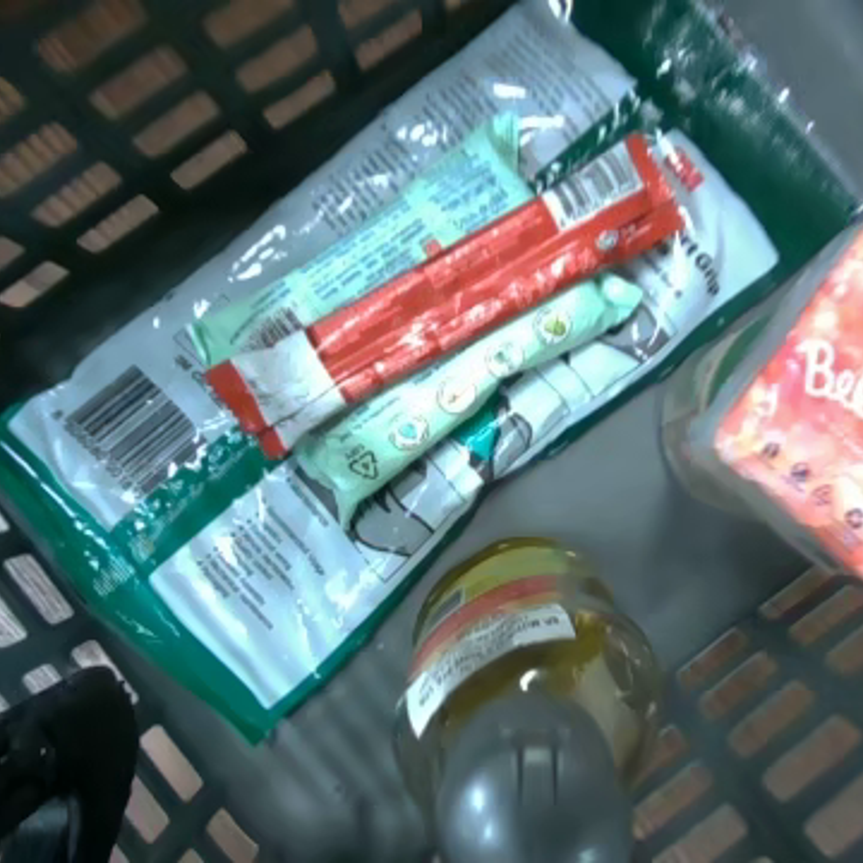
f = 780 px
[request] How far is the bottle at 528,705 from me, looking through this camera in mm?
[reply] 126 mm
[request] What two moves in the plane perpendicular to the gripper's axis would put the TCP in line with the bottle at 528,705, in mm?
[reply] left by 1 mm / down by 23 mm
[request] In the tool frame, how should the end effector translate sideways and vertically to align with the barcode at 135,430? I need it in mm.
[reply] left by 131 mm / down by 38 mm
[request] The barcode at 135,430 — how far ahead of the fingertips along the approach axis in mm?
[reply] 156 mm
